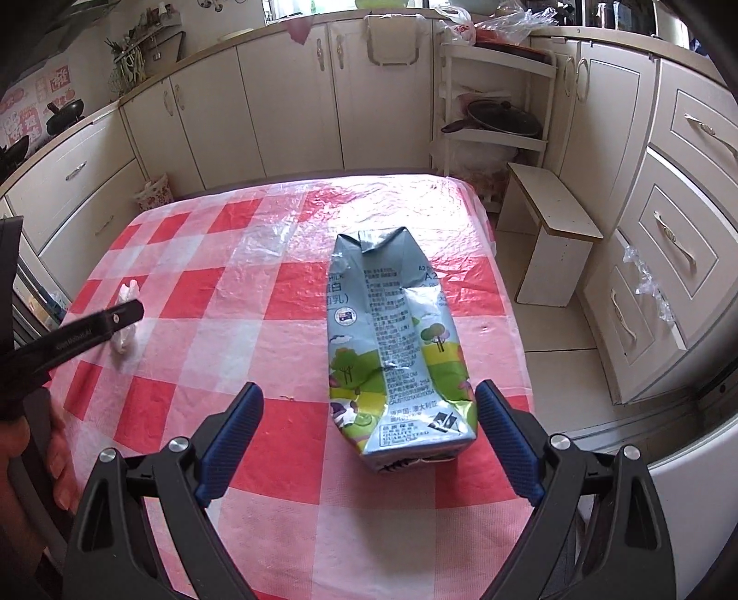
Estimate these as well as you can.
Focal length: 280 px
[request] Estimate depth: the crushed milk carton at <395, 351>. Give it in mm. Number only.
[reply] 126
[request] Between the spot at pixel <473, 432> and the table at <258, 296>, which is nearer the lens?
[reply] spot at pixel <473, 432>
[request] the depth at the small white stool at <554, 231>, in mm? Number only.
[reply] 515
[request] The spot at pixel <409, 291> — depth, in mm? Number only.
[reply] 145
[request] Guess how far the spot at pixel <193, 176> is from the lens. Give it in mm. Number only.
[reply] 1130
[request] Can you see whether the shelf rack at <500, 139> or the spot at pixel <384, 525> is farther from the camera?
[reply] shelf rack at <500, 139>
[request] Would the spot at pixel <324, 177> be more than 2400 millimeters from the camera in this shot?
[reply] No
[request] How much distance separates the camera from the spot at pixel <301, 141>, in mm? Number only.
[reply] 1023
